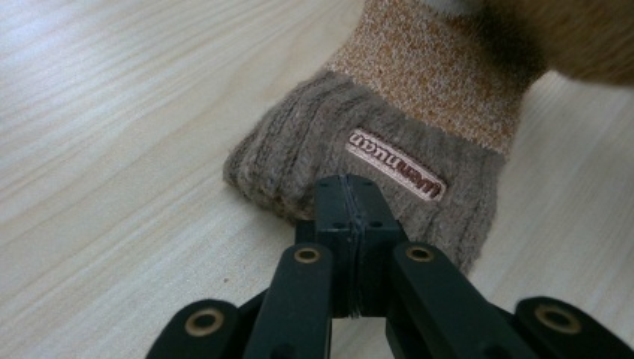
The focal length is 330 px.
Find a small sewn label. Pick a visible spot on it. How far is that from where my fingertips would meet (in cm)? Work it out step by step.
Where the fingertips would meet: at (344, 201), depth ≈ 11.4 cm
Small sewn label: at (394, 163), depth ≈ 11.5 cm
Forward = object depth − fingertip depth = 11.5 − 11.4 = 0.1 cm
Right of the fingertips ≈ 1.8 cm
Down from the fingertips ≈ -1.3 cm
Total distance = √(forward² + right² + down²) = √(0.1² + 1.8² + (-1.3)²) = 2.2 cm
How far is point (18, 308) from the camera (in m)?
0.111
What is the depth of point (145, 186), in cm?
13.6
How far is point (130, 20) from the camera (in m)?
0.178
